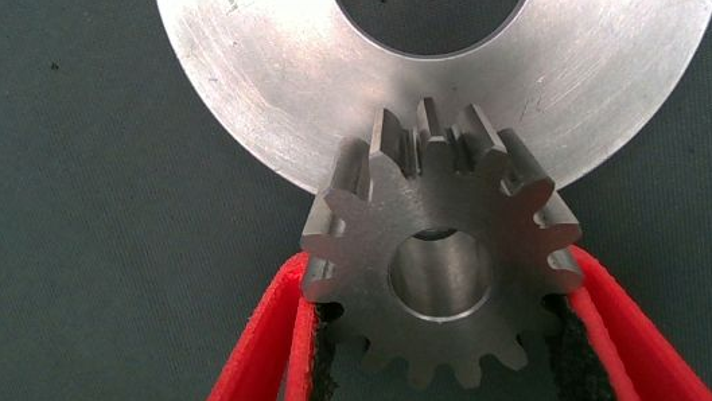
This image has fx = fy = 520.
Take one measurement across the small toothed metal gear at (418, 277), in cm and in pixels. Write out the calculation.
True size ≈ 4.3 cm
Endpoints: (363, 359), (516, 134)
Size in pixels = sqrt((516 - 363)^2 + (359 - 134)^2) = 272 px
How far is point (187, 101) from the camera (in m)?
0.143
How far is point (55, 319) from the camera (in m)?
0.164
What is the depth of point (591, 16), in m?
0.129
